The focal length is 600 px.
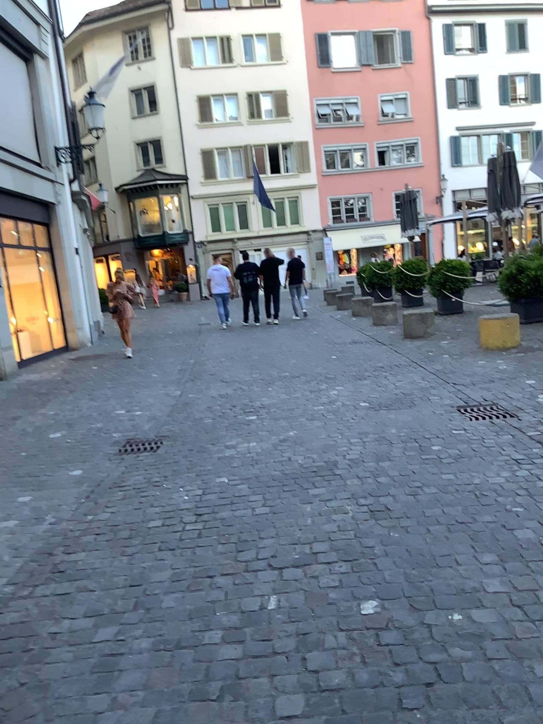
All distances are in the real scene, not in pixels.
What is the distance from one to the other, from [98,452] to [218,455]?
1067 mm

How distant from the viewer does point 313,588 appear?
244cm

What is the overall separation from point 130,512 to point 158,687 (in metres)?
1.67

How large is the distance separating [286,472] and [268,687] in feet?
6.84

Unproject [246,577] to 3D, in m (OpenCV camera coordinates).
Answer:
(-0.10, 0.96, 2.60)

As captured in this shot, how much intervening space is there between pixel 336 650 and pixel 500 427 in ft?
9.69

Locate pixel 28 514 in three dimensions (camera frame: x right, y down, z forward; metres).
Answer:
(-1.49, 0.99, 3.70)

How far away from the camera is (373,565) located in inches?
101

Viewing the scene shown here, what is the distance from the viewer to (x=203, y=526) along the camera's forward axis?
3.22 metres

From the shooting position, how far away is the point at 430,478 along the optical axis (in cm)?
357

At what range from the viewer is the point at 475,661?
1896 mm

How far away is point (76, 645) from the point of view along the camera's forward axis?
2264 mm

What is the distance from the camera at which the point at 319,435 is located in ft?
15.5

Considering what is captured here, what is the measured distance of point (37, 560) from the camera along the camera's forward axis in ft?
10.1

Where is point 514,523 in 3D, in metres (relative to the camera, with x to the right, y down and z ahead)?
(1.16, 0.80, 2.85)

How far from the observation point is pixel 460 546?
2.67 m

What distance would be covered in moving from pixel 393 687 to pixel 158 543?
1.56m
